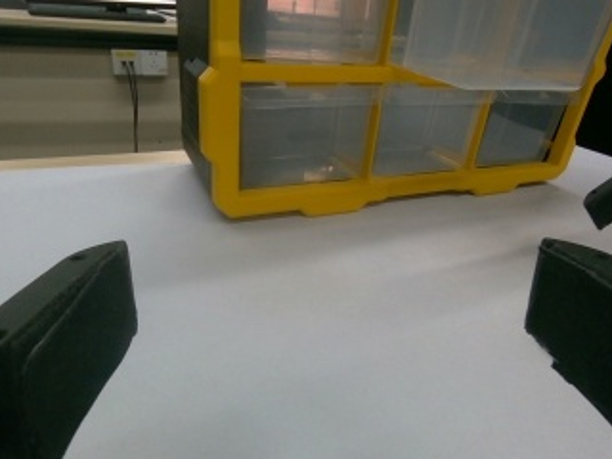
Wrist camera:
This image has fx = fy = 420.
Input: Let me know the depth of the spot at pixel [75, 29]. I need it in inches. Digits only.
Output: 57.6
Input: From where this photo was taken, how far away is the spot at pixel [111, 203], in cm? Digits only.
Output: 34.0
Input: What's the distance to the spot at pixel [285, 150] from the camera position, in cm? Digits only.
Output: 33.0
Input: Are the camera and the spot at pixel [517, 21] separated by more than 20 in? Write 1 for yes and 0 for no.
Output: 0
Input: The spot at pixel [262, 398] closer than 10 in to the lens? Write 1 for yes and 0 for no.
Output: 1
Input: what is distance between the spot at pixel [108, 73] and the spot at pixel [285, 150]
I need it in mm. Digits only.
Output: 1562
